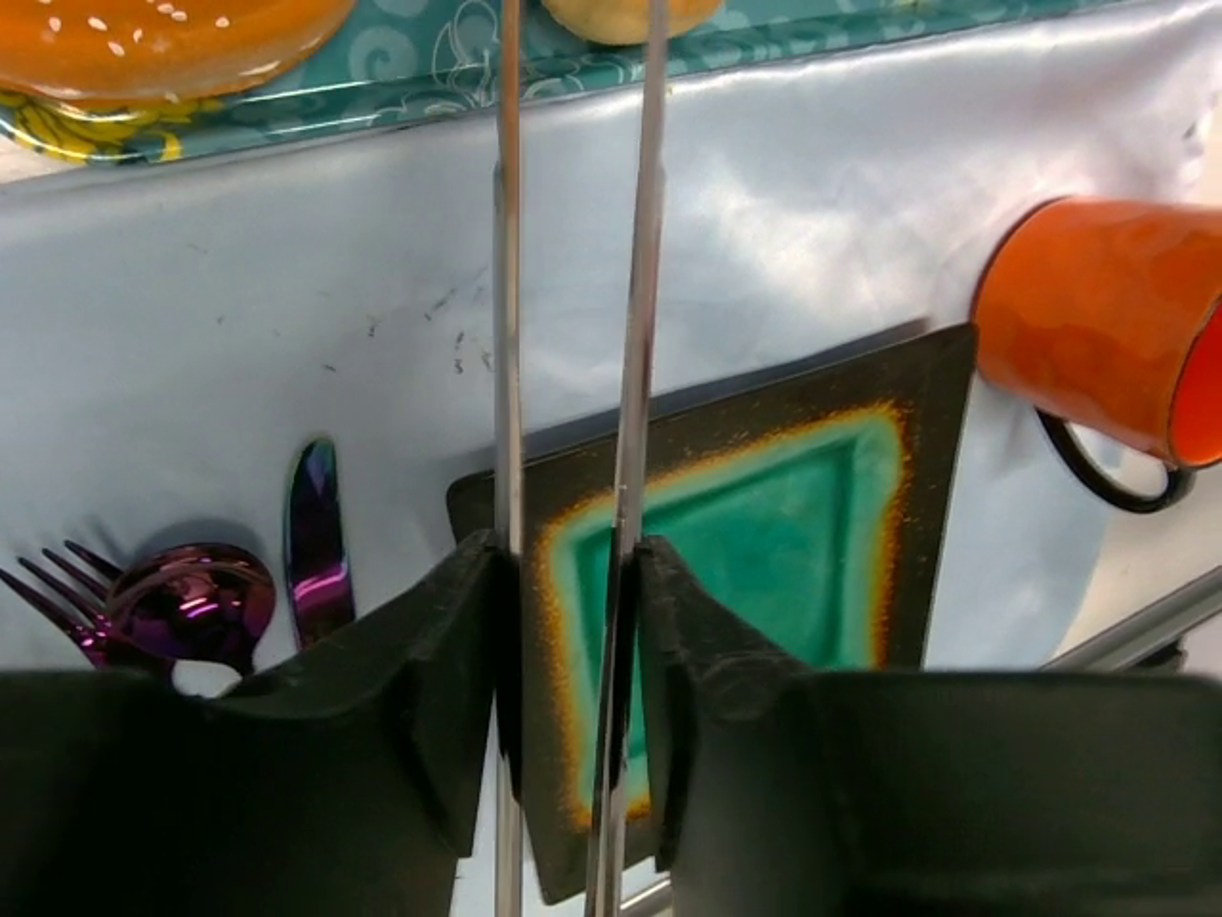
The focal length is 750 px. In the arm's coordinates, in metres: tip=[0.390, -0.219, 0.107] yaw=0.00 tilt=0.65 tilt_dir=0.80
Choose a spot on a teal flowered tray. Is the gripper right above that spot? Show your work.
Teal flowered tray: pixel (409, 62)
Spot straight below the gripper: (440, 408)
Error right in the image ≈ -0.001 m
Error up in the image ≈ 0.091 m
Image right, in the arm's axes = (cos(yaw), sin(yaw)) = (cos(0.00), sin(0.00)) = (1.000, 0.000)
Image up, in the arm's axes = (-sin(yaw), cos(yaw)) = (0.000, 1.000)
Move = error right × image right + error up × image up = -0.001 × (1.000, 0.000) + 0.091 × (0.000, 1.000) = (-0.001, 0.091) m
Target = tip + move = (0.390, -0.219) + (-0.001, 0.091) = (0.389, -0.128) m
Distance to move = √((-0.001)² + 0.091²) = 0.091 m
Lined up (within 0.02 m)? 0.091 ≥ 0.02, so no
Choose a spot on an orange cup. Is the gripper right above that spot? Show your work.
Orange cup: pixel (1096, 316)
Spot straight below the gripper: (440, 408)
Error right in the image ≈ 0.221 m
Error up in the image ≈ 0.015 m
Image right, in the arm's axes = (cos(yaw), sin(yaw)) = (cos(0.00), sin(0.00)) = (1.000, 0.000)
Image up, in the arm's axes = (-sin(yaw), cos(yaw)) = (0.000, 1.000)
Move = error right × image right + error up × image up = 0.221 × (1.000, 0.000) + 0.015 × (0.000, 1.000) = (0.221, 0.015) m
Target = tip + move = (0.390, -0.219) + (0.221, 0.015) = (0.611, -0.204) m
Distance to move = √(0.221² + 0.015²) = 0.222 m
Lined up (within 0.02 m)? 0.222 ≥ 0.02, so no
